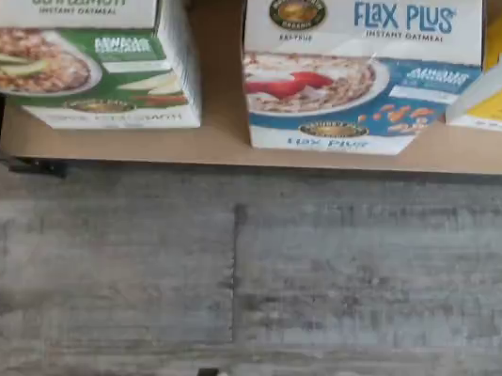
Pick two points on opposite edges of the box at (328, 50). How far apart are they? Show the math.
Real size ≈ 12.2 cm
Edge pixels: (243, 45), (481, 59)
Size in pixels = √((481 − 243)² + (59 − 45)²) = 238 px
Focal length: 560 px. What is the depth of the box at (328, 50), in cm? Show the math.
Distance = focal length × real size / size in pixels = 560 × 12.2 / 238 = 28.7 cm
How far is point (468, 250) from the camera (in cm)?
55.1
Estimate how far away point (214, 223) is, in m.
0.56
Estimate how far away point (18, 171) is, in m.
0.55
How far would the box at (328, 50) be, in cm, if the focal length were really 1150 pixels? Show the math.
Distance = focal length × real size / size in pixels = 1150 × 12.2 / 238 = 58.9 cm
